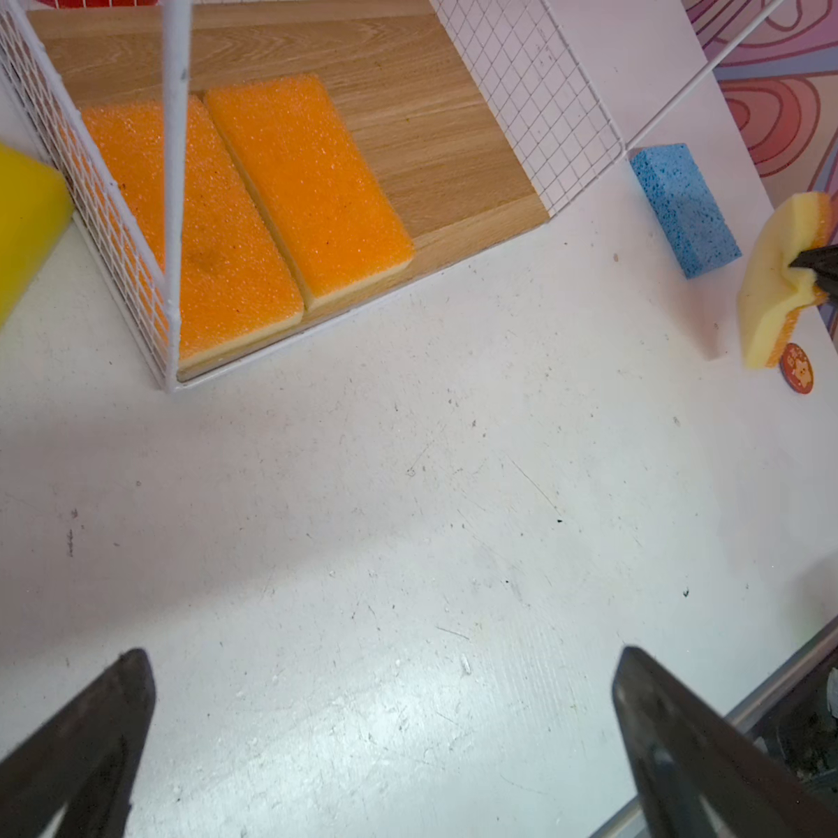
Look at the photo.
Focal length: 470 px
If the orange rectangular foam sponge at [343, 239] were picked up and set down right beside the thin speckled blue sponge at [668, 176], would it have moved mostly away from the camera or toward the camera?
away from the camera
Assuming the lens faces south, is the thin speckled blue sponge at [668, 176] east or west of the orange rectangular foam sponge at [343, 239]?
west
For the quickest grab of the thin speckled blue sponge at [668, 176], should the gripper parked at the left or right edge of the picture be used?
right
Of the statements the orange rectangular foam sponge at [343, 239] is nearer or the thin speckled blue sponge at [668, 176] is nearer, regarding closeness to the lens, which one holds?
the orange rectangular foam sponge is nearer
